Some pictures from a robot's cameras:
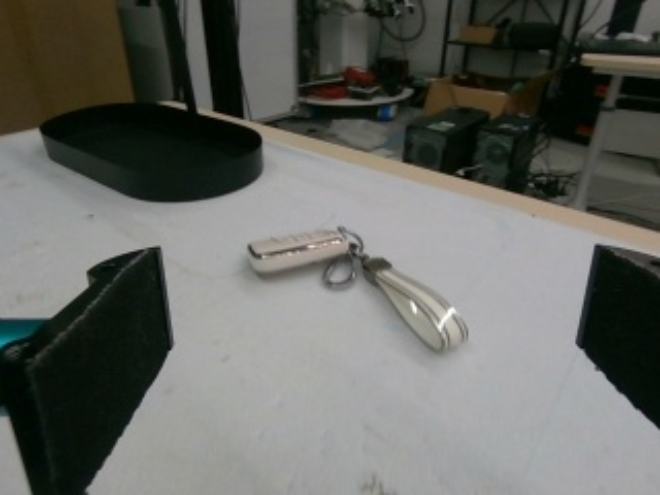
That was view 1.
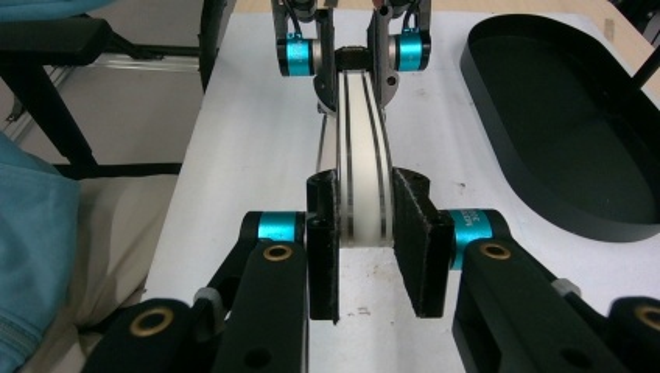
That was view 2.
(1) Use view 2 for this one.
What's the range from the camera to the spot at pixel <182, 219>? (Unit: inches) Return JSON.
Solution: {"result_in": 11.1}
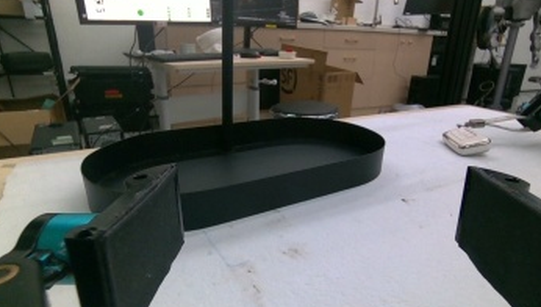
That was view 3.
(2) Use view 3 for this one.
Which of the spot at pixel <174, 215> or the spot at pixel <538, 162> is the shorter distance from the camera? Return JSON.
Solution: {"result": "spot at pixel <174, 215>"}
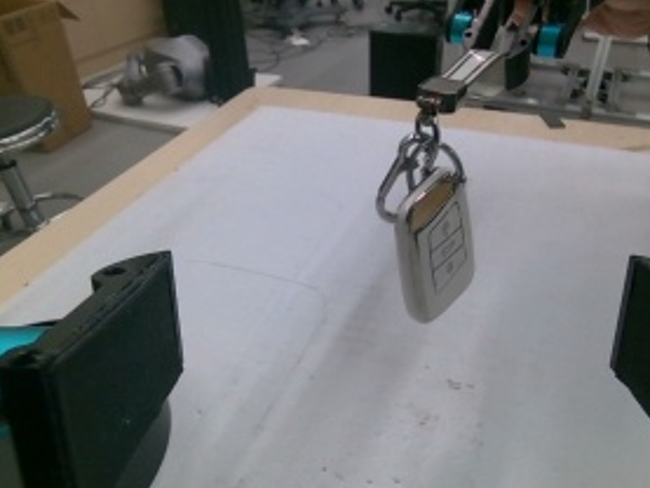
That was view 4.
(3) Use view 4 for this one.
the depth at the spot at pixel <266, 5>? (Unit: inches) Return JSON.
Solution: {"result_in": 139.0}
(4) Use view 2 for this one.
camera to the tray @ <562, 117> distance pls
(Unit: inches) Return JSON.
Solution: {"result_in": 14.0}
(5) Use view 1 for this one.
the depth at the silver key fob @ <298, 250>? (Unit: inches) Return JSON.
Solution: {"result_in": 11.8}
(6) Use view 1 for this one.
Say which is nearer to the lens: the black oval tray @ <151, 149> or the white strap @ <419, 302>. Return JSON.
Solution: {"result": "white strap"}
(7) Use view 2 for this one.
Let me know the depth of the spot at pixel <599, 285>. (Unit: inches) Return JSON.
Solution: {"result_in": 10.0}
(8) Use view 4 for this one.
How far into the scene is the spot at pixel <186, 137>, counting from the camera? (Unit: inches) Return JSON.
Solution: {"result_in": 26.7}
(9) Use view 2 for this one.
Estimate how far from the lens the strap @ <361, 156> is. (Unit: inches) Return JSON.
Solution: {"result_in": 3.6}
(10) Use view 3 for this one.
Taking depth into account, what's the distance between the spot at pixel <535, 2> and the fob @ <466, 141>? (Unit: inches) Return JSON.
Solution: {"result_in": 126.0}
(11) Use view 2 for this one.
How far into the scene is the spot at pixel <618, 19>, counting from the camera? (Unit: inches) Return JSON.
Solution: {"result_in": 20.0}
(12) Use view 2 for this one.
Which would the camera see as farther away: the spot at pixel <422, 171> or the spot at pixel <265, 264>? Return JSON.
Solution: {"result": "spot at pixel <422, 171>"}
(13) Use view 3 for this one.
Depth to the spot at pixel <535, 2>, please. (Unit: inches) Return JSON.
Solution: {"result_in": 105.5}
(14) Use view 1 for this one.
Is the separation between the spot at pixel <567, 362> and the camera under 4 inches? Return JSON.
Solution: {"result": false}
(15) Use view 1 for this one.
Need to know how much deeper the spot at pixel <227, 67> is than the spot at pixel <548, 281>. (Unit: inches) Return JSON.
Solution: {"result_in": 44.0}
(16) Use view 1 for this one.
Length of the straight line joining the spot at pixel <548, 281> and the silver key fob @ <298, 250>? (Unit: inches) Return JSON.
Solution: {"result_in": 6.6}
